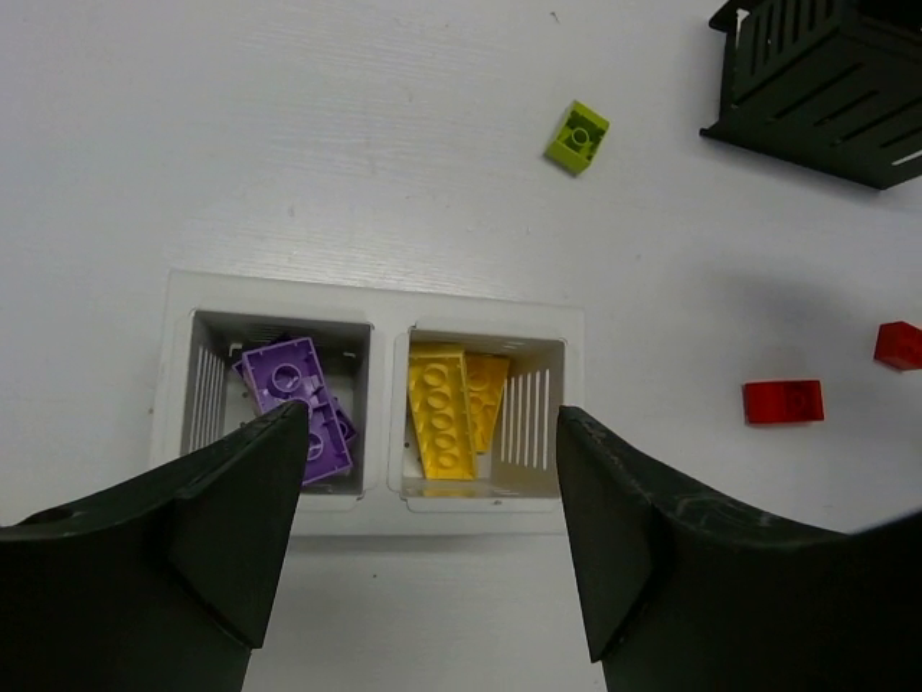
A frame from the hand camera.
Turn this photo 90° to the right: does the purple lego located at column 283, row 371 end up above or below the yellow lego located at column 437, row 385? Answer: Above.
If every pixel's x is replaced by the image width minus x, which side of the purple lego located at column 283, row 371 does the lime green lego located at column 571, row 150 land on, left or right? Answer: Left.
If the right side of the image is trimmed away right up to the gripper, is the lime green lego located at column 571, row 150 removed? Answer: Yes.
